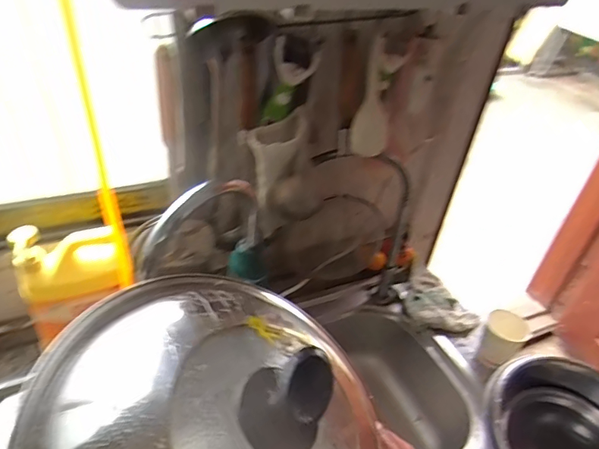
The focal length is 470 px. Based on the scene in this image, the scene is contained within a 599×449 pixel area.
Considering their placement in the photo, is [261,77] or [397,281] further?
[397,281]

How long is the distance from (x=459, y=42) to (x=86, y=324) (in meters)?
0.791

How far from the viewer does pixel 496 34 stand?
2.845ft

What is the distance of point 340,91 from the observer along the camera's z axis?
754mm

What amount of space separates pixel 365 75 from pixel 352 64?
30 mm

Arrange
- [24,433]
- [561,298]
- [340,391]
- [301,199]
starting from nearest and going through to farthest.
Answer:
[24,433], [340,391], [301,199], [561,298]

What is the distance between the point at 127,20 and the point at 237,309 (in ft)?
1.442

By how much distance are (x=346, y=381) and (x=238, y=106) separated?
44.3 cm

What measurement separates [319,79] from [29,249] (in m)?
0.503

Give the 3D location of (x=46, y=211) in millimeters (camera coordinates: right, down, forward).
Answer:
(-413, -20, 769)

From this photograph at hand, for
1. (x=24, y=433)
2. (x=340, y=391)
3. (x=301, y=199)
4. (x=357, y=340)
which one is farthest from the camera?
(x=357, y=340)

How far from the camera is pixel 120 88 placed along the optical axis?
0.679m

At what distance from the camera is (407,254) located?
102.1 centimetres

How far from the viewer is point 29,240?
65.3cm

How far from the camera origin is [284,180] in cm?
74.4

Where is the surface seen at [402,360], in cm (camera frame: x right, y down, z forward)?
(19.8, 26.0, 90.2)

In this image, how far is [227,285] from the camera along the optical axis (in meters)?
0.491

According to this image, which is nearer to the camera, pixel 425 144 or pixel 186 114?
pixel 186 114

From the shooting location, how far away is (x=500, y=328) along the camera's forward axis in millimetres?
813

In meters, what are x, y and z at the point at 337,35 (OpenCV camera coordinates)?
(0.059, -0.290, 0.722)

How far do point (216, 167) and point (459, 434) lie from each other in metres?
0.605

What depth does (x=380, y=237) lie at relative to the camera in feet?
2.953

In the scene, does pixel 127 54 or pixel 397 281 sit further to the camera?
pixel 397 281
